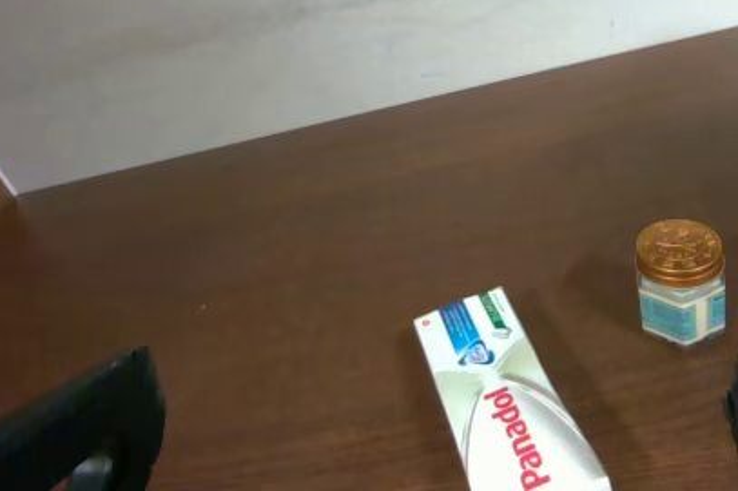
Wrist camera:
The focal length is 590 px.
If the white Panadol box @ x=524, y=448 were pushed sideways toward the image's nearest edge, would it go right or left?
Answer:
right
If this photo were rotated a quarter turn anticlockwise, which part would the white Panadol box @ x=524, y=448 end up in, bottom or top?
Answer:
top
